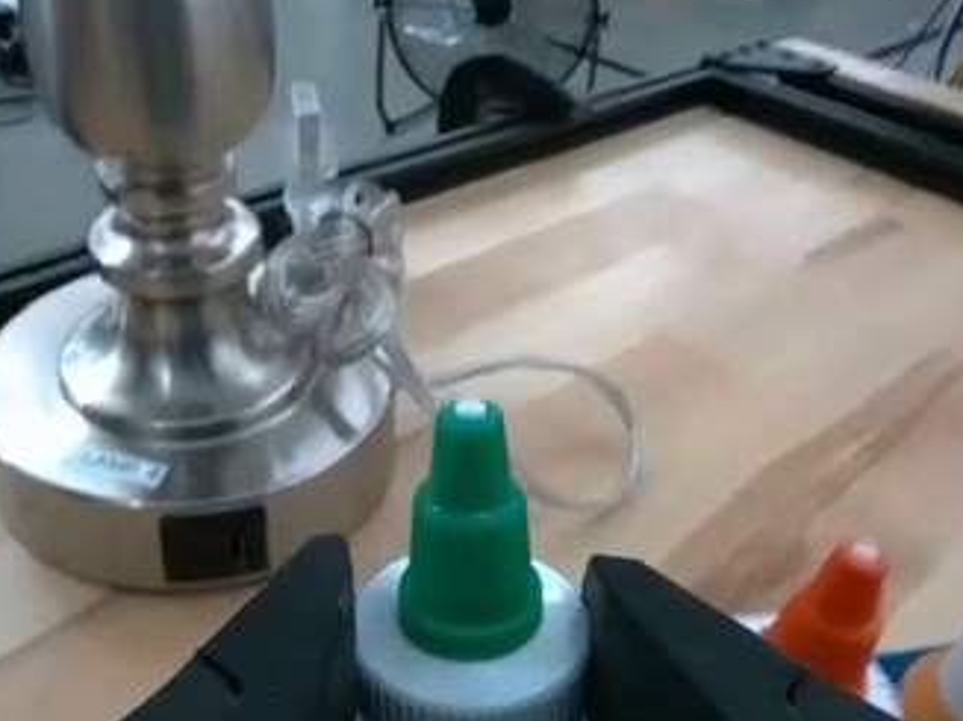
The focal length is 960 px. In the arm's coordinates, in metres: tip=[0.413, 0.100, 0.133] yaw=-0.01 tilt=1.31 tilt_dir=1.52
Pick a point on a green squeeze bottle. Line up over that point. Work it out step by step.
Green squeeze bottle: at (469, 545)
Spot straight below the gripper: (482, 586)
Gap right in the picture ~ -0.005 m
Gap up in the picture ~ -0.010 m, after correcting for the viewing angle (in raw pixels, the point is above the landing spot)
Picture right, in the arm's axes = (cos(yaw), sin(yaw)) = (cos(-0.01), sin(-0.01)) = (1.000, -0.010)
Picture up, in the arm's axes = (-sin(yaw), cos(yaw)) = (0.010, 1.000)
Move = gap right * picture right + gap up * picture up = -0.005 * (1.000, -0.010) + (-0.010) * (0.010, 1.000) = (-0.005, -0.010) m
Goal = tip + move = (0.413, 0.100) + (-0.005, -0.010) = (0.408, 0.090) m
Length of the move = sqrt((-0.005)**2 + (-0.010)**2) = 0.011 m
Lined up before moving (within 0.02 m)? 0.011 < 0.02, so yes
